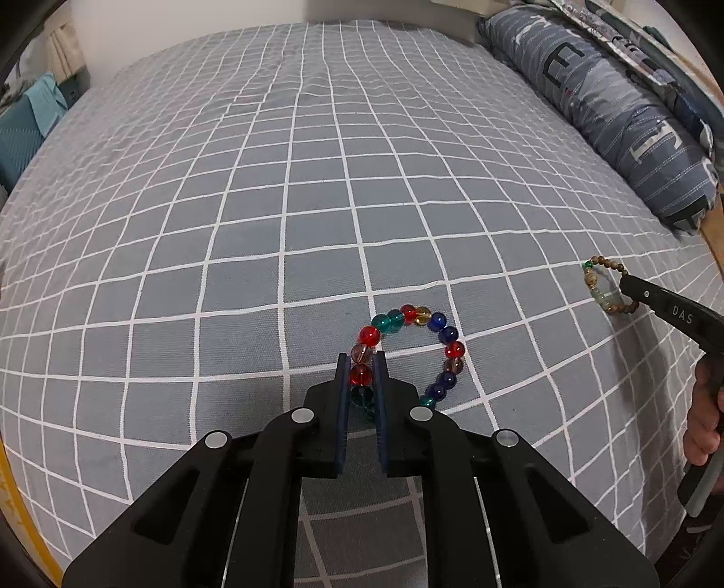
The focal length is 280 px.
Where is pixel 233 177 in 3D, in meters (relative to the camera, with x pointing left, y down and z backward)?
(0.108, -0.102, -0.204)

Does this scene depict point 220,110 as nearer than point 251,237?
No

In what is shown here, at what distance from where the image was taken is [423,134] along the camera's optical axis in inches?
10.91

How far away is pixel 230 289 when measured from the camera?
0.150 m

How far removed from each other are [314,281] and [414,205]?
10.1 centimetres

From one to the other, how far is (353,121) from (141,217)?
245 mm

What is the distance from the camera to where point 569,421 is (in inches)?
4.80

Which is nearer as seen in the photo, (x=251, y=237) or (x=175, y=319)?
(x=175, y=319)

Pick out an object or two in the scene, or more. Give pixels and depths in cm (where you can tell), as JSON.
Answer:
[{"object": "teal cushion", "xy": [22, 130]}, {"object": "grey checked bedspread", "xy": [272, 203], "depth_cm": 19.0}, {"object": "long blue-grey striped pillow", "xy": [610, 104]}, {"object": "wooden bracelet", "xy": [604, 285]}]

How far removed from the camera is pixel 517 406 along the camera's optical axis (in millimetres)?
127

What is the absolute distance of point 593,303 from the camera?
169 millimetres

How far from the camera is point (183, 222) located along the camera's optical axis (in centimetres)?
17.4

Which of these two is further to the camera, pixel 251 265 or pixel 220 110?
pixel 220 110

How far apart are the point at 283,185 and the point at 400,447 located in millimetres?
201

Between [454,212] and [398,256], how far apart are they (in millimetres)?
71

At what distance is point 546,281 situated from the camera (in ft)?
0.576

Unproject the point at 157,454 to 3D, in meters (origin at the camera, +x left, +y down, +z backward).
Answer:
(0.103, 0.080, -0.096)

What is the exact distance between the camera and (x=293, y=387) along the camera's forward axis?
0.412 feet
